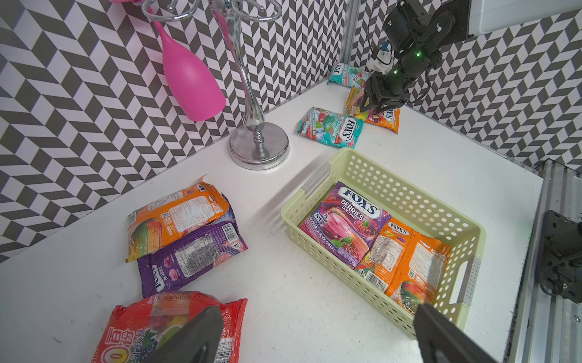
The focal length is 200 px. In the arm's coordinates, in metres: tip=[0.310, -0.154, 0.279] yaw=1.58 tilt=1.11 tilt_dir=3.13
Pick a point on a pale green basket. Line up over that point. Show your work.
Pale green basket: pixel (411, 204)
Spot straight below the gripper: (299, 341)
Gap right in the image ≈ 0.213 m
Gap up in the image ≈ 0.206 m
Image right, in the arm's axes = (cos(yaw), sin(yaw)) = (cos(1.58), sin(1.58)) = (-0.009, 1.000)
Image up, in the arm's axes = (-sin(yaw), cos(yaw)) = (-1.000, -0.009)
Move = gap right × image right + gap up × image up = 0.213 × (-0.009, 1.000) + 0.206 × (-1.000, -0.009) = (-0.208, 0.211) m
Goal = tip + move = (0.310, -0.154) + (-0.208, 0.211) = (0.102, 0.057) m
Length of the move = √((-0.208)² + 0.211²) = 0.296 m
Lined up before moving (within 0.02 m)? 0.296 ≥ 0.02, so no
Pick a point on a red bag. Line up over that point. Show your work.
Red bag: pixel (142, 325)
Spot straight below the gripper: (299, 341)
Gap right in the image ≈ -0.203 m
Gap up in the image ≈ 0.012 m
Image right, in the arm's axes = (cos(yaw), sin(yaw)) = (cos(1.58), sin(1.58)) = (-0.009, 1.000)
Image up, in the arm's axes = (-sin(yaw), cos(yaw)) = (-1.000, -0.009)
Move = gap right × image right + gap up × image up = -0.203 × (-0.009, 1.000) + 0.012 × (-1.000, -0.009) = (-0.010, -0.203) m
Goal = tip + move = (0.310, -0.154) + (-0.010, -0.203) = (0.300, -0.357) m
Length of the move = √((-0.010)² + (-0.203)²) = 0.203 m
Lined up before moving (within 0.02 m)? 0.203 ≥ 0.02, so no
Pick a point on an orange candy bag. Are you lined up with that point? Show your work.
Orange candy bag: pixel (376, 267)
Spot straight below the gripper: (299, 341)
Gap right in the image ≈ 0.131 m
Gap up in the image ≈ 0.098 m
Image right, in the arm's axes = (cos(yaw), sin(yaw)) = (cos(1.58), sin(1.58)) = (-0.009, 1.000)
Image up, in the arm's axes = (-sin(yaw), cos(yaw)) = (-1.000, -0.009)
Move = gap right × image right + gap up × image up = 0.131 × (-0.009, 1.000) + 0.098 × (-1.000, -0.009) = (-0.099, 0.130) m
Goal = tip + move = (0.310, -0.154) + (-0.099, 0.130) = (0.211, -0.024) m
Length of the move = √((-0.099)² + 0.130²) = 0.163 m
Lined up (within 0.02 m)? 0.163 ≥ 0.02, so no
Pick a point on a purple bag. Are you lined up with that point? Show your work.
Purple bag: pixel (188, 257)
Spot straight below the gripper: (299, 341)
Gap right in the image ≈ -0.189 m
Gap up in the image ≈ 0.107 m
Image right, in the arm's axes = (cos(yaw), sin(yaw)) = (cos(1.58), sin(1.58)) = (-0.009, 1.000)
Image up, in the arm's axes = (-sin(yaw), cos(yaw)) = (-1.000, -0.009)
Move = gap right × image right + gap up × image up = -0.189 × (-0.009, 1.000) + 0.107 × (-1.000, -0.009) = (-0.105, -0.190) m
Goal = tip + move = (0.310, -0.154) + (-0.105, -0.190) = (0.205, -0.344) m
Length of the move = √((-0.105)² + (-0.190)²) = 0.217 m
Lined up (within 0.02 m)? 0.217 ≥ 0.02, so no
